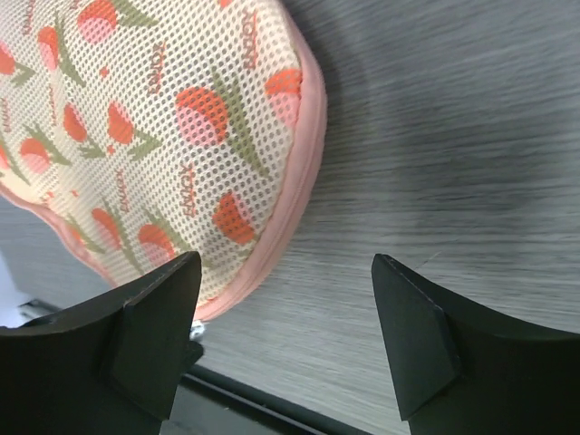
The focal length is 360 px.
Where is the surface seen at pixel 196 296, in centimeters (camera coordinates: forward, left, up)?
(14.2, 3.8, -3.2)

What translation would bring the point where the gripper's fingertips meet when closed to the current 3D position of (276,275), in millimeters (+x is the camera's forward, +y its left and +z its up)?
(73, 6, -19)

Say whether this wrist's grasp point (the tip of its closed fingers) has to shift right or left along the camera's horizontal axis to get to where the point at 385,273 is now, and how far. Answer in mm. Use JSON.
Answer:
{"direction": "right", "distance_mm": 37}

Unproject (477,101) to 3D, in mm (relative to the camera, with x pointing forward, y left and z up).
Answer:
(128, -68, 42)

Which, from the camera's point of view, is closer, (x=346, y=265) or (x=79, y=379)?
(x=79, y=379)

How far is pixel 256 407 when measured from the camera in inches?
11.86

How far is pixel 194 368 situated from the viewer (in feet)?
1.112

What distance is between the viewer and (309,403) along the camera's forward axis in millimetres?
246

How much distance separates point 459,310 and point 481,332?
0.77 inches

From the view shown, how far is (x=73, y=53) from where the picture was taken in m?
0.176

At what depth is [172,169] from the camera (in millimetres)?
160

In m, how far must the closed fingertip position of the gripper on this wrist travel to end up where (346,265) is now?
0.051

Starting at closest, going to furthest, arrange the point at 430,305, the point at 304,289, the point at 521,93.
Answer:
1. the point at 430,305
2. the point at 521,93
3. the point at 304,289

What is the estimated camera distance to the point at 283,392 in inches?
10.23

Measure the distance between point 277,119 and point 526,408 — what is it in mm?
107

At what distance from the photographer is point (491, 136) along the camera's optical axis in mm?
129

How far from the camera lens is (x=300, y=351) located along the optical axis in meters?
0.233

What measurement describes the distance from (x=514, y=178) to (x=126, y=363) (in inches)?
5.45

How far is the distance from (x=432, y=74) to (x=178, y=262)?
118 mm

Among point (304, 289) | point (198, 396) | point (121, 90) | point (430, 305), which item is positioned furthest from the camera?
point (198, 396)

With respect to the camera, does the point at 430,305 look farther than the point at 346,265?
No

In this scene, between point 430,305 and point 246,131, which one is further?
point 246,131

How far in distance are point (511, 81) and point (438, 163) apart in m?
0.038

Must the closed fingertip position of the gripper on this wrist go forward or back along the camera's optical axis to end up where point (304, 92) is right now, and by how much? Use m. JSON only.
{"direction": "back", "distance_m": 0.026}

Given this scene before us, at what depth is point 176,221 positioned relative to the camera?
0.166 m

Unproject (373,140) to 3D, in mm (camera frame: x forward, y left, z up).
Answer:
(157, -36, 34)

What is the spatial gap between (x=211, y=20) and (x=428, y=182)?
109 mm
